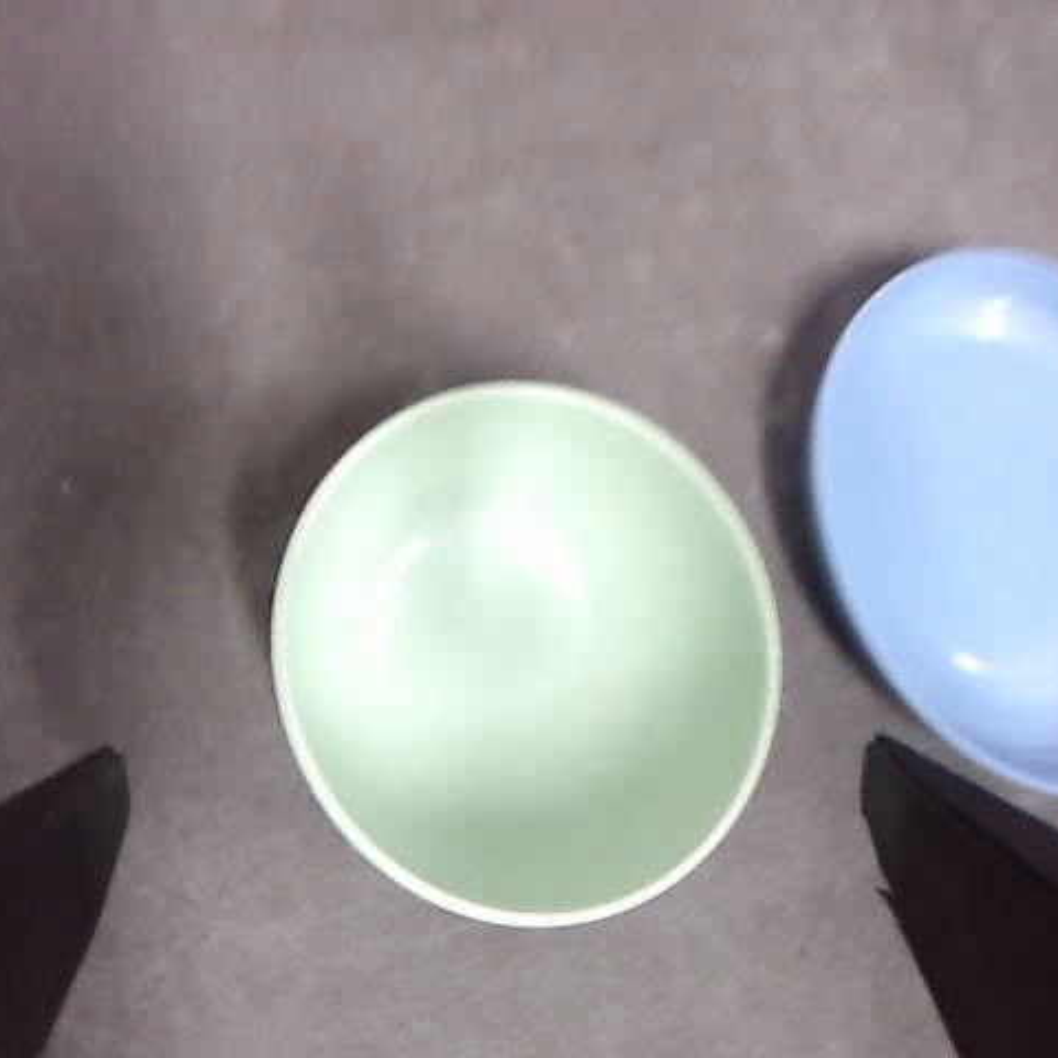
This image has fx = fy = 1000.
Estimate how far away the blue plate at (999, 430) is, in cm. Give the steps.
Actual size ~ 19.4 cm
Opposite edges: (999, 250), (999, 772)
Size in the image = 772 - 250 = 522 px
Depth = focal length * actual size / size in the image = 1000 * 19.4 / 522 = 37.2 cm
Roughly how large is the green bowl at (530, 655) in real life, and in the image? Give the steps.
Actual size ~ 13.9 cm
Opposite edges: (525, 382), (525, 924)
Size in the image = 924 - 382 = 542 px
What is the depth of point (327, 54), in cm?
33.5
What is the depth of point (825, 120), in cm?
40.2
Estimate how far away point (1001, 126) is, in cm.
43.5
